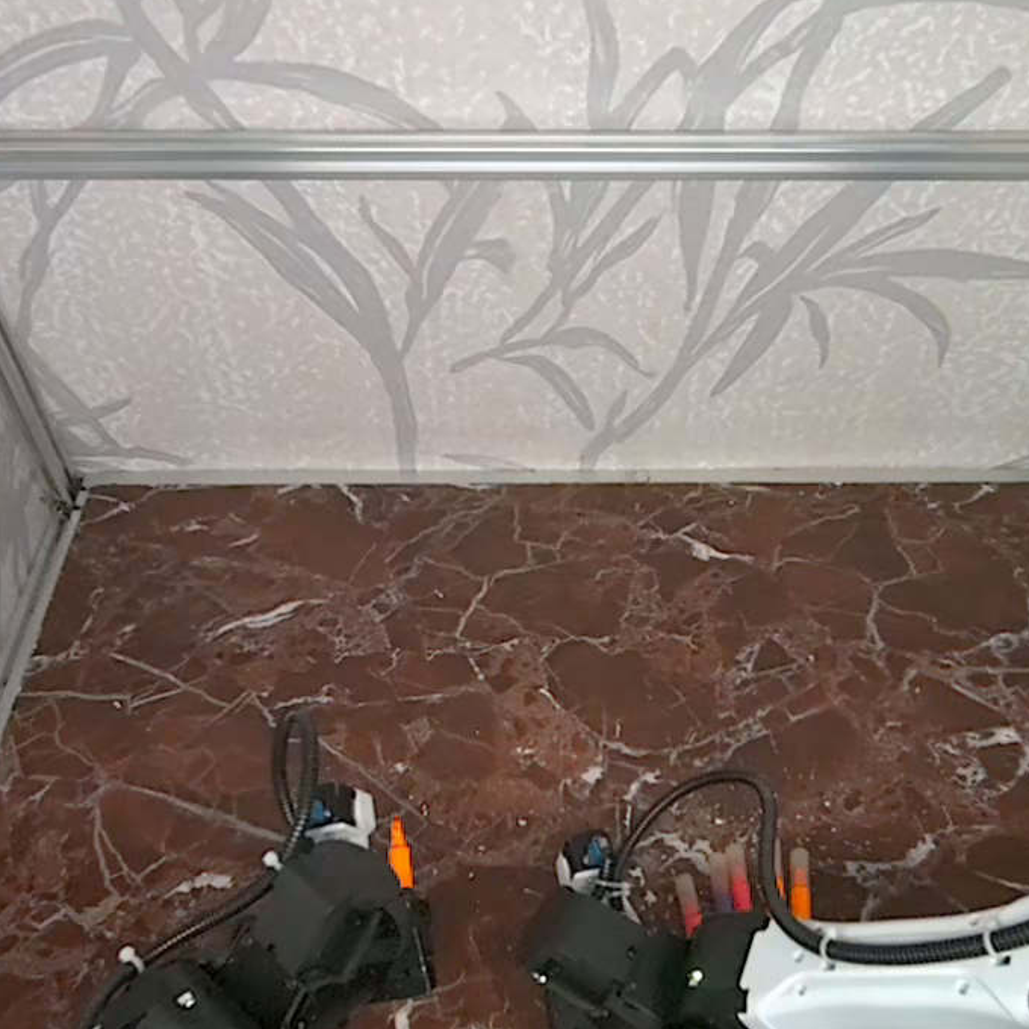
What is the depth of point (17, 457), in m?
1.193
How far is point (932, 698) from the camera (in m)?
1.062
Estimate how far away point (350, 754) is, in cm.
101.8
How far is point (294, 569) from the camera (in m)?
1.161
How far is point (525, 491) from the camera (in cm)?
124.6
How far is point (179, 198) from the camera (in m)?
1.017
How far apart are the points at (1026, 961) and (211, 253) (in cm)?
91.7
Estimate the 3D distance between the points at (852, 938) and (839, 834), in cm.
41.4
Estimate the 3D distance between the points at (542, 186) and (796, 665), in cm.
51.1
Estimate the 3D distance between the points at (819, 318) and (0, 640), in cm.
90.7
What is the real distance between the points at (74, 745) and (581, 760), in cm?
46.8
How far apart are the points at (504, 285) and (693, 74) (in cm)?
26.5
